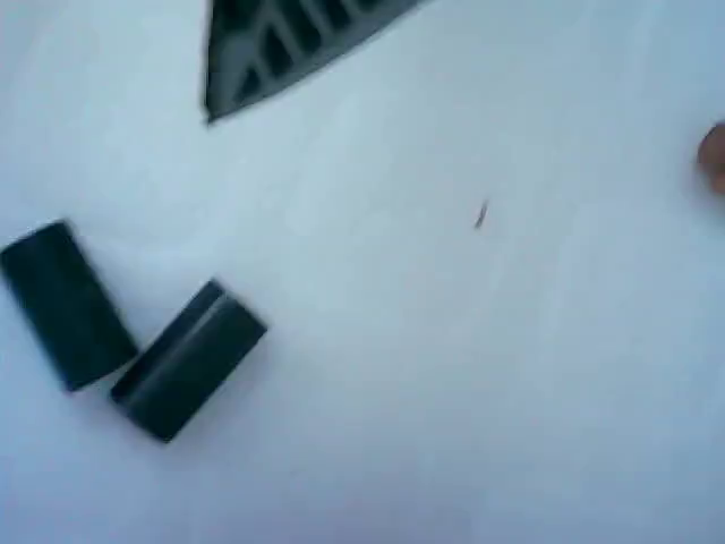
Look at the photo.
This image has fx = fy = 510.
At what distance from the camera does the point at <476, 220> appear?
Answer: 0.279 m
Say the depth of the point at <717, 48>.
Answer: 0.277 m
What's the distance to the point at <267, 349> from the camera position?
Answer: 0.278 m
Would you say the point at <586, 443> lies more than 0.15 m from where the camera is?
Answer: Yes
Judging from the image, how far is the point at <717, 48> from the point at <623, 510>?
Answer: 0.251 m
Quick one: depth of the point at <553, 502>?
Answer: 0.267 m
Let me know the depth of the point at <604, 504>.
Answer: 0.266 m
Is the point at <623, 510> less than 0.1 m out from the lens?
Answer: No
